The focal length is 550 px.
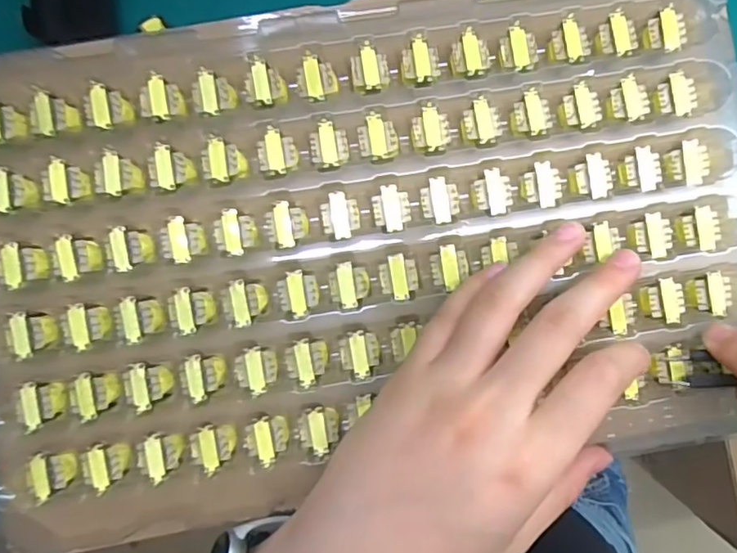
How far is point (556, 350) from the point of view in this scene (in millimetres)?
197

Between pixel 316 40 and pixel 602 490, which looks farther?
pixel 602 490

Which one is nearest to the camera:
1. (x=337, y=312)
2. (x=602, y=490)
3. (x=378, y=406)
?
(x=378, y=406)

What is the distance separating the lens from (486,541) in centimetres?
18.9

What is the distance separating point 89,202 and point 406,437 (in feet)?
0.55

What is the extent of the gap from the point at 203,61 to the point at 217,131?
3.0cm

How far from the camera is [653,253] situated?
0.23 m

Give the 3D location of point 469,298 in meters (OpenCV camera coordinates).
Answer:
(0.041, 0.009, 0.217)

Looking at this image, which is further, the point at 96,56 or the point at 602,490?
the point at 602,490

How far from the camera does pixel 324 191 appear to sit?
0.804 ft

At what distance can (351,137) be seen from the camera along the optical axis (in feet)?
0.81

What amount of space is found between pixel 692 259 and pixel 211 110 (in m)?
0.22

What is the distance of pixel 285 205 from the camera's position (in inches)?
9.63

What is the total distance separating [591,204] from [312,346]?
137mm

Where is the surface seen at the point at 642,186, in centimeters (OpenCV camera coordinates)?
(12.3, -4.0, 23.4)

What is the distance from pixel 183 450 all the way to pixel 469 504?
0.13 m

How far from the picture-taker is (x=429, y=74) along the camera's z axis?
240 millimetres

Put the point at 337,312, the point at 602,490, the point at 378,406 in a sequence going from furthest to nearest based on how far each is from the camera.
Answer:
the point at 602,490 > the point at 337,312 > the point at 378,406

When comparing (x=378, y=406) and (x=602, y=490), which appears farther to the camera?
(x=602, y=490)

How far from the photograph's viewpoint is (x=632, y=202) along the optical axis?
0.749ft

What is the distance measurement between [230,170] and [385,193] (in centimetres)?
6.7

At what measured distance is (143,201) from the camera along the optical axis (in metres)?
0.25

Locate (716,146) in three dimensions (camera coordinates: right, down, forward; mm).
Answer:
(164, -61, 242)
